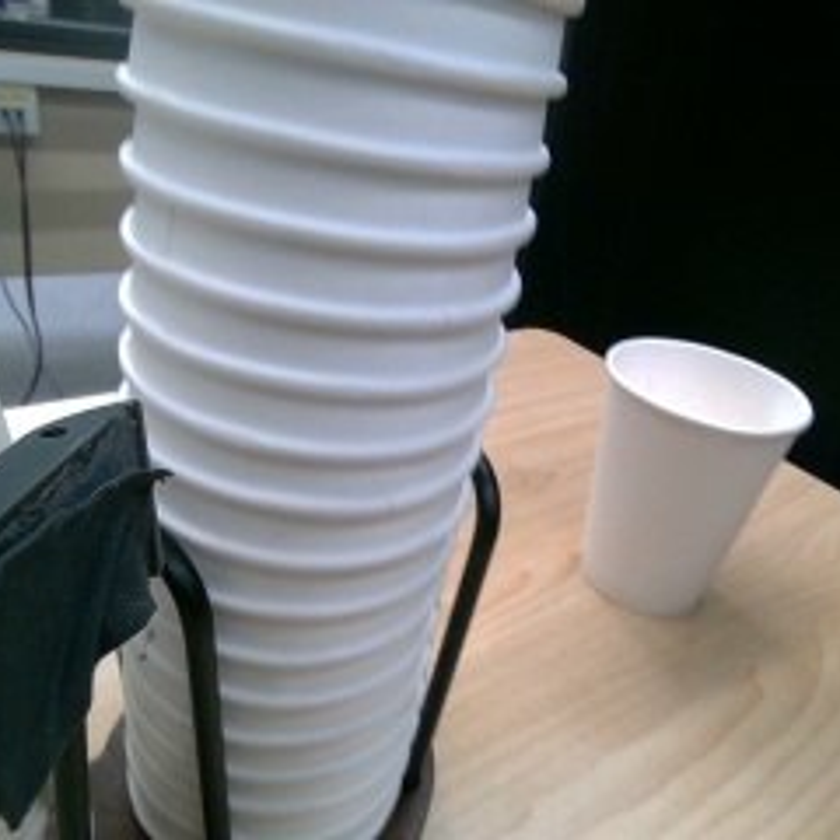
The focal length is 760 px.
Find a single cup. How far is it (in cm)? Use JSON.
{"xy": [680, 474], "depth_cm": 31.3}
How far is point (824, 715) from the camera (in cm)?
31.6
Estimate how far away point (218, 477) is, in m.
0.15
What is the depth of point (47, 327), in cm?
155.8
